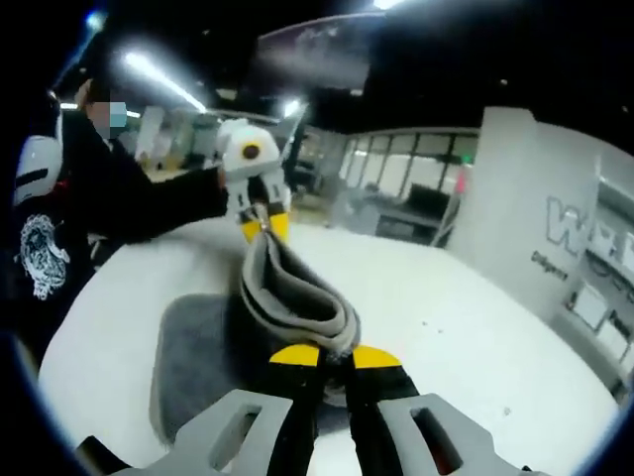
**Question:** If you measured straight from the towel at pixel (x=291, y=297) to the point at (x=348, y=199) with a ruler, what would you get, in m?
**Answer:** 2.55 m

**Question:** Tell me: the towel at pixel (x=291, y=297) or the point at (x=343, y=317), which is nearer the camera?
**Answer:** The point at (x=343, y=317)

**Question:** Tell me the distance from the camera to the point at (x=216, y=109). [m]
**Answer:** 4.10 m

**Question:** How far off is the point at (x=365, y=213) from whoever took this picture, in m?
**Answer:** 2.33 m

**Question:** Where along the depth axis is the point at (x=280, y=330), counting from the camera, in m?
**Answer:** 0.12 m

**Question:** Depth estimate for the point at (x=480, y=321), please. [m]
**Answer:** 0.40 m

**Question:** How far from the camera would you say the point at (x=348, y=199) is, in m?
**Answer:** 2.60 m

